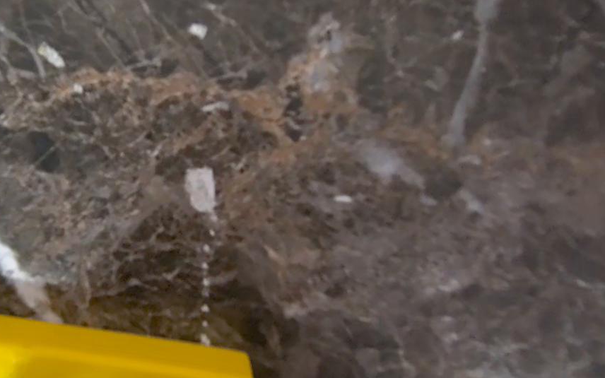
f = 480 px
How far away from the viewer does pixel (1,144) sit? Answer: Around 9.7 centimetres.
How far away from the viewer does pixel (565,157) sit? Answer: Around 12.3 centimetres.
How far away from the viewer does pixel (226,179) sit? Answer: Around 10.9 centimetres.
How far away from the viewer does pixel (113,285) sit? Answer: Around 10.6 centimetres.
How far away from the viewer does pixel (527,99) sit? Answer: Around 12.0 centimetres.
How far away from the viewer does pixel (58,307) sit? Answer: Around 10.4 centimetres.
